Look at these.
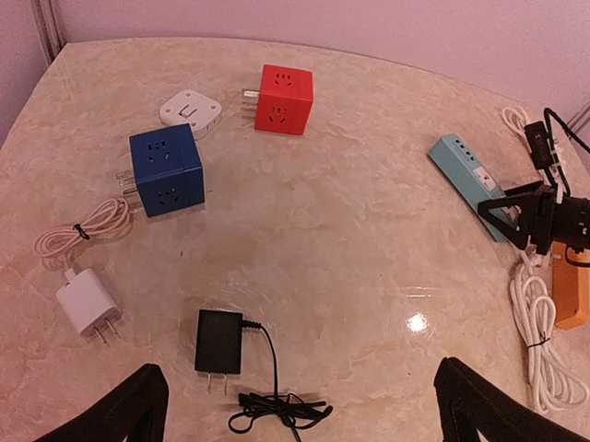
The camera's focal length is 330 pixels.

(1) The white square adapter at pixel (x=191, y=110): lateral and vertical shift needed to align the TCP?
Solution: For the TCP to aim directly at the white square adapter at pixel (x=191, y=110), the required in-plane correction is 0.12 meters left and 0.05 meters up.
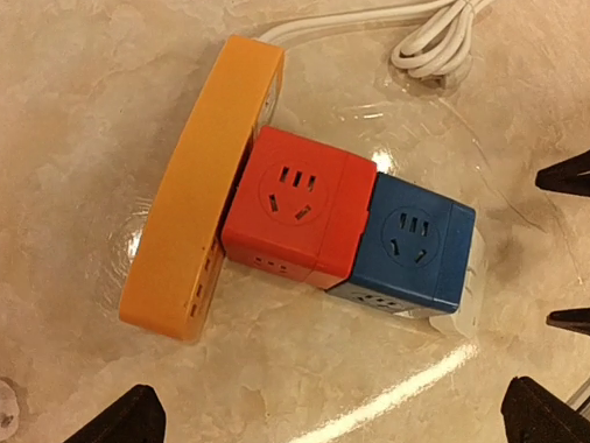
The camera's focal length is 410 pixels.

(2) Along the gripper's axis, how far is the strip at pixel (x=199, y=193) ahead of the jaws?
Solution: Looking down the gripper's axis, the fingertips are behind the strip at pixel (x=199, y=193) by 0.10 meters.
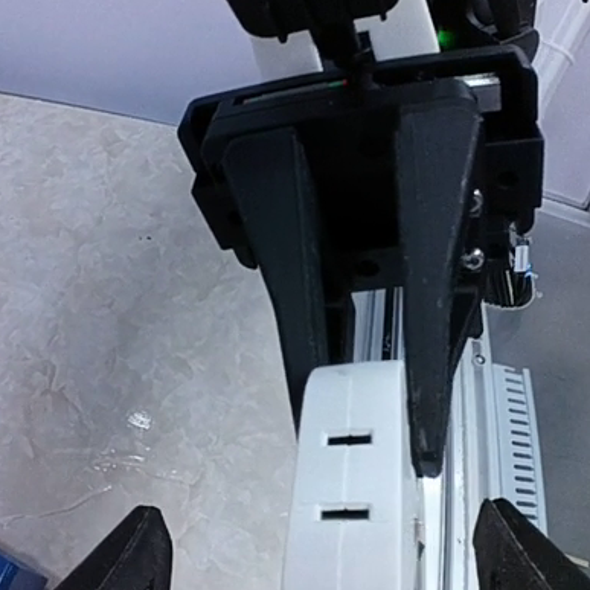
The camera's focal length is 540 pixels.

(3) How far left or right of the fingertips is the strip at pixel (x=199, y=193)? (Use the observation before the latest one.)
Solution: For the fingers to line up with the strip at pixel (x=199, y=193), the hand should shift 0.06 meters left.
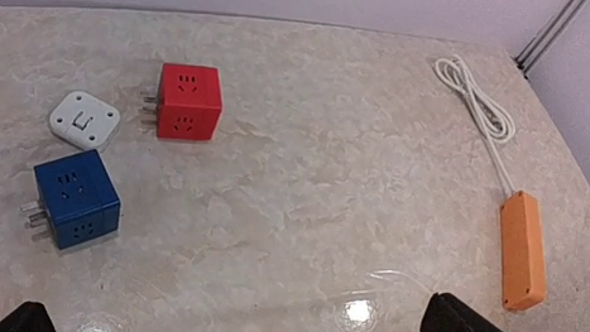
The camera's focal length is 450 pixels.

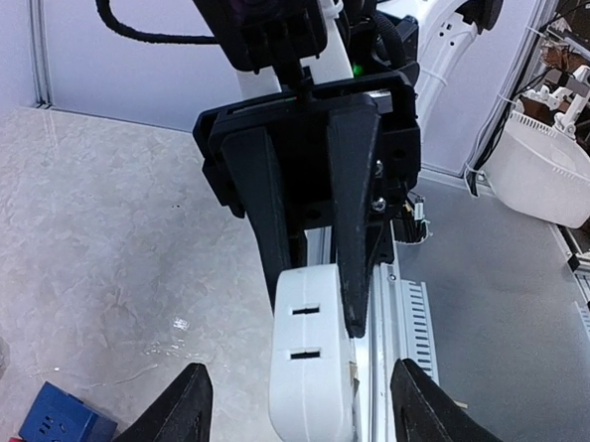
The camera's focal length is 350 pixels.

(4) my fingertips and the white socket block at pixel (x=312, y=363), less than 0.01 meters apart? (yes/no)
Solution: No.
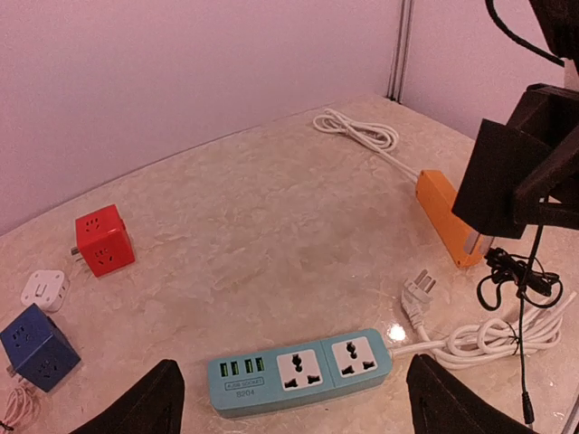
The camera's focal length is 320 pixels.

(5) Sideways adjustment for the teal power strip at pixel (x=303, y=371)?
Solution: Seen from the wrist camera, the teal power strip at pixel (x=303, y=371) is offset from the fingertips by 0.01 meters right.
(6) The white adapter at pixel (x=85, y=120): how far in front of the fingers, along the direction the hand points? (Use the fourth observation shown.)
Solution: Along the gripper's pointing direction, the white adapter at pixel (x=85, y=120) lies ahead of the fingertips by 0.33 meters.
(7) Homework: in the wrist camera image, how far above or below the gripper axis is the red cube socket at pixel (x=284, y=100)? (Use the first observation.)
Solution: For the arm to point straight at the red cube socket at pixel (x=284, y=100), its up/down shift in the gripper's own frame is 0.06 meters up.
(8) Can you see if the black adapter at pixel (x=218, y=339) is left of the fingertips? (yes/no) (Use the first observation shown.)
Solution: Yes.
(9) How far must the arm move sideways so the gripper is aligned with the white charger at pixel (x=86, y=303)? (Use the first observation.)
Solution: The horizontal offset in the image from the tool tip to the white charger at pixel (x=86, y=303) is 0.17 meters left.
